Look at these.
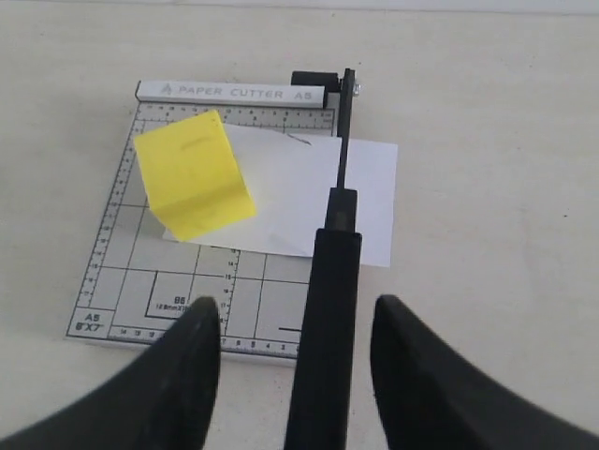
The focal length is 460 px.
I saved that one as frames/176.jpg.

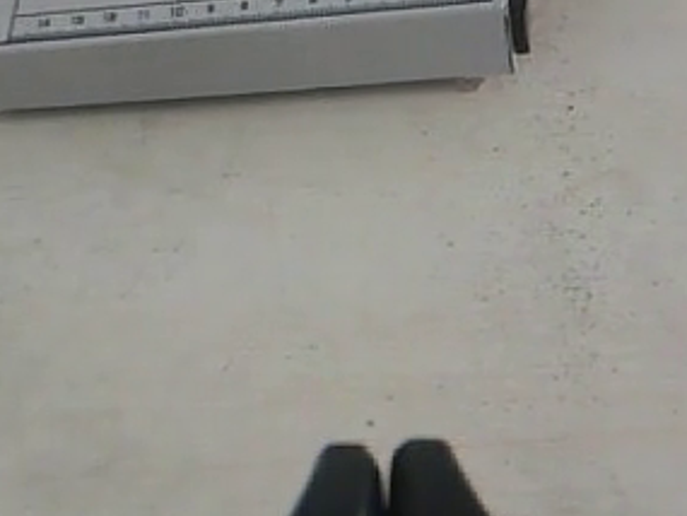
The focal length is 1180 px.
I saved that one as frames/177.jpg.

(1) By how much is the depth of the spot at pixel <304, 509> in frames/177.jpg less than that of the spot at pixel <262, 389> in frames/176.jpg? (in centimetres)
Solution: 22.8 cm
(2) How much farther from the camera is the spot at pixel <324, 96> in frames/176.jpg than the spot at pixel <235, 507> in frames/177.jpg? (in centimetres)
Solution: 8.0 cm
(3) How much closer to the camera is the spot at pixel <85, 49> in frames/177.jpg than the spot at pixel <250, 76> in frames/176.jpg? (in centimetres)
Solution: 11.6 cm
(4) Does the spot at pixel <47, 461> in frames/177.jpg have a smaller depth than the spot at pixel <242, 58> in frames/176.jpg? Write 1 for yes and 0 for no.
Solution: 1
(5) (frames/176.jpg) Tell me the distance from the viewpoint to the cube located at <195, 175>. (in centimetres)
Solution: 30.0 cm
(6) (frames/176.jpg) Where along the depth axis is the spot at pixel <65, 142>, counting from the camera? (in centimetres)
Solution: 44.2 cm
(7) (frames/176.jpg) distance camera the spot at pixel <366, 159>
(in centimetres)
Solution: 40.1 cm
